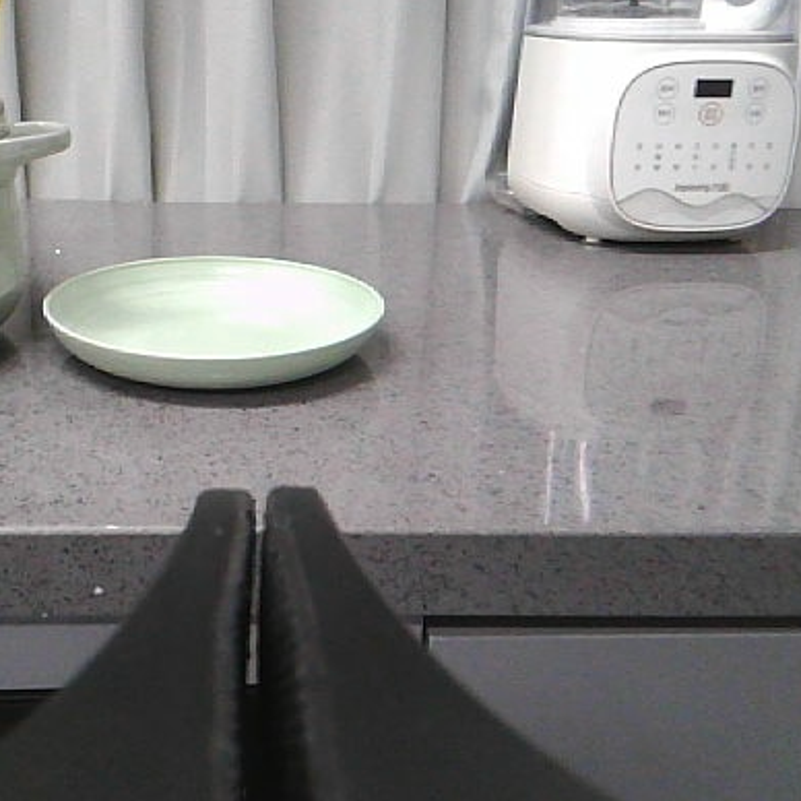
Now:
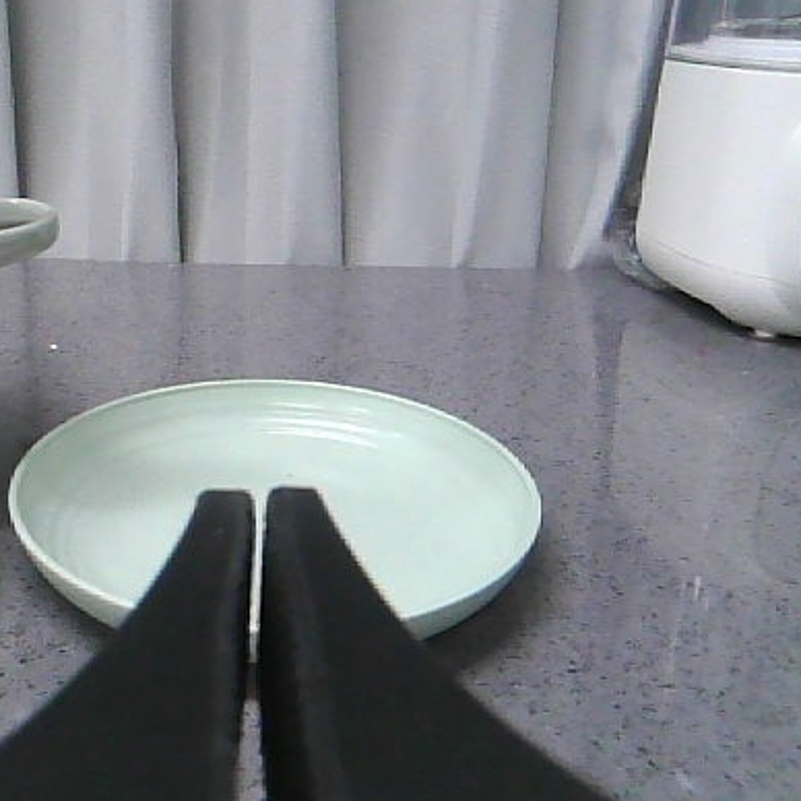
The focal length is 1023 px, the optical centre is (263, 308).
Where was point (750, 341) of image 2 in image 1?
[582, 246]
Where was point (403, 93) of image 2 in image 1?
[328, 65]
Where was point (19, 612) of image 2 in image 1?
[53, 375]
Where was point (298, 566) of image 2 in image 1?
on the gripper
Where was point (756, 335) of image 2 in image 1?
[586, 241]
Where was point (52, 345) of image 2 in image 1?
[56, 251]
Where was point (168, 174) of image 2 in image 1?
[142, 130]
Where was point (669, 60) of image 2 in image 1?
[526, 36]
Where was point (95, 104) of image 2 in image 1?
[83, 75]
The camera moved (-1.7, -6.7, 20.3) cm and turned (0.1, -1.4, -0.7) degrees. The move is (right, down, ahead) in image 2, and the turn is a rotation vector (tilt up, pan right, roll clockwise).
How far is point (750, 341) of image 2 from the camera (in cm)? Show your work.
In image 1: (582, 246)
Lens distortion: small
Without the rotation = (582, 246) rotated by (-0.1, 1.4, 0.7) degrees = (610, 251)
Disparity in x = 610 - 750 = -140 px
Pixels from centre = 610 - 263 = 347 px
Depth = (focal length × move right - pixels from centre × move ahead) / disparity = (1023 × (-1.7) - 347 × 20.3) / (-140) = (-1739.1 - 7044.1) / (-140) = -8783.2 / (-140) = 62.7 cm
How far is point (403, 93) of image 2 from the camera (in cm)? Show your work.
In image 1: (328, 65)
Lens distortion: small
Without the rotation = (328, 65) rotated by (-0.1, 1.4, 0.7) degrees = (356, 67)
Disparity in x = 356 - 403 = -47 px
Pixels from centre = 356 - 263 = 93 px
Depth = (focal length × move right - pixels from centre × move ahead) / disparity = (1023 × (-1.7) - 93 × 20.3) / (-47) = (-1739.1 - 1887.9) / (-47) = -3627 / (-47) = 77.2 cm
